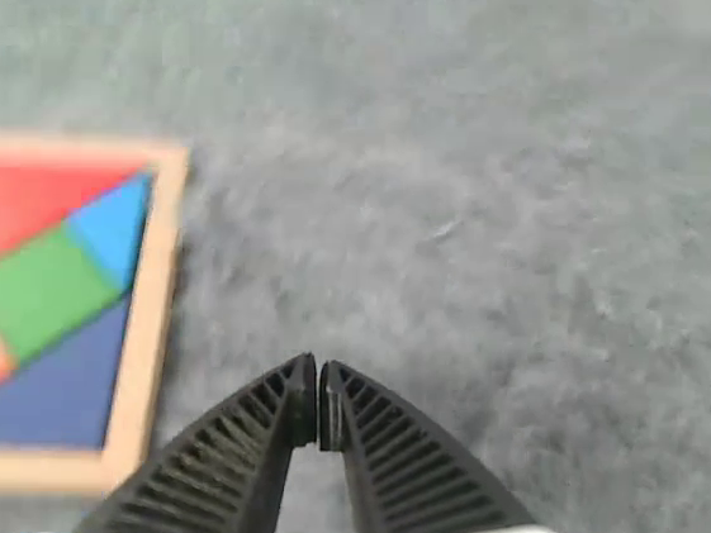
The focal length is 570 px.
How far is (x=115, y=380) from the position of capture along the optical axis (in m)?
0.17

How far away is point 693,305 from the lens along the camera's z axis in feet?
0.66

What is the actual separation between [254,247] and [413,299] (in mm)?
57

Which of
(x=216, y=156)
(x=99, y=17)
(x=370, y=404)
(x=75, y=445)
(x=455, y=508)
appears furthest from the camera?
(x=99, y=17)

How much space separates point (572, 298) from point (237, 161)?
12.8cm

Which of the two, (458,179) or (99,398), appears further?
(458,179)

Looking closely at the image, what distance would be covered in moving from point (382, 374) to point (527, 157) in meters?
0.10

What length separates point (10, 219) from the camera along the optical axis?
186 mm

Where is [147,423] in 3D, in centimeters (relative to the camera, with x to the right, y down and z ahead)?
(-5.9, 4.5, 16.4)

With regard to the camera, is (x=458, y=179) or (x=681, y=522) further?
(x=458, y=179)

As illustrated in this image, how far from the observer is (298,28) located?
0.24 m

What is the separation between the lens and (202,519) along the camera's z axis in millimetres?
79

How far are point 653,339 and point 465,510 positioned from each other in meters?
0.14

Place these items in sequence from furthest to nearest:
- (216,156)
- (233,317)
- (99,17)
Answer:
(99,17) > (216,156) > (233,317)

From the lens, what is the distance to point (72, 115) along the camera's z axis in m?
0.21

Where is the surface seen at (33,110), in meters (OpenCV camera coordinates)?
(-0.120, -0.058, 0.211)

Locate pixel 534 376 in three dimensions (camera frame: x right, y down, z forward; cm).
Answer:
(5.7, 3.5, 18.6)

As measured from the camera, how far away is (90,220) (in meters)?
0.19

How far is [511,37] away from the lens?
0.25 metres

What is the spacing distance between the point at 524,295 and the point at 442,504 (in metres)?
0.13

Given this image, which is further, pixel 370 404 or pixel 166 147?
pixel 166 147

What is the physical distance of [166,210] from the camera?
0.19 meters

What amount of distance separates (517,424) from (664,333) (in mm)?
62
